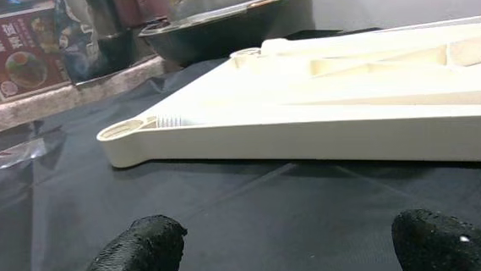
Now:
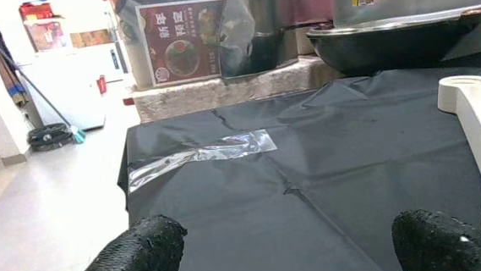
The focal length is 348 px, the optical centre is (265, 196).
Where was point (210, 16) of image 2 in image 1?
[45, 25]
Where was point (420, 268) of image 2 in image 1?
on the gripper
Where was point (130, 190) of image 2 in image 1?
out of view
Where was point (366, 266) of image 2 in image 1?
[20, 238]
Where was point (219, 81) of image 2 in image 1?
[71, 88]
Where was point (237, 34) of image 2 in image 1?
[77, 39]
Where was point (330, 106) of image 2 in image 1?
[122, 106]
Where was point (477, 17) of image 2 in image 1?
[265, 7]
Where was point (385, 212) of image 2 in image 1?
[70, 195]
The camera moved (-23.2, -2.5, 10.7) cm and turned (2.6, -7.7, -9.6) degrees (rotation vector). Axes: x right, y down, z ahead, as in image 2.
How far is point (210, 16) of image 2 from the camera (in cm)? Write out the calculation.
Same point in image 1: (45, 25)
Lens distortion: small
Corrected for the turn = (45, 25) rotated by (-2.6, 7.7, 9.6) degrees = (136, 27)
Disparity in x = 136 - 210 = -74 px
Pixels from centre = 136 - 265 = -129 px
Depth = (focal length * move right - pixels from centre * move ahead) / disparity = (348 * (-23.2) - (-129) * 10.7) / (-74) = (-8073.6 - (-1380.3)) / (-74) = -6693.3 / (-74) = 90.5 cm
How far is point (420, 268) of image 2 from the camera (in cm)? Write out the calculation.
Same point in image 1: it moves with the camera, so can't triangulate
Depth ~ 8.7 cm
